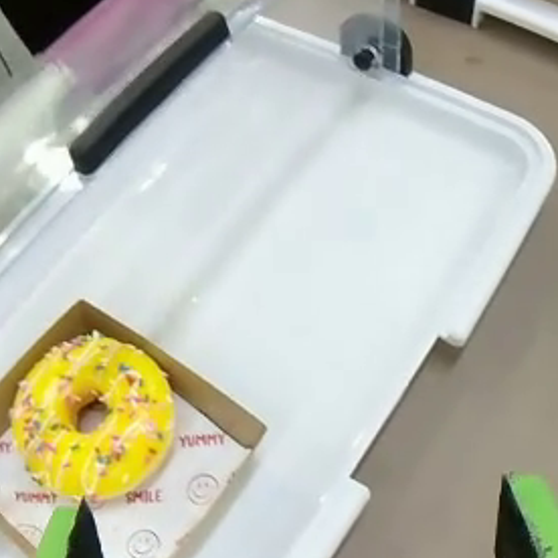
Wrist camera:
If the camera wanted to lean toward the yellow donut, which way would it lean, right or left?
left
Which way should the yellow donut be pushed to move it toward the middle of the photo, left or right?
right
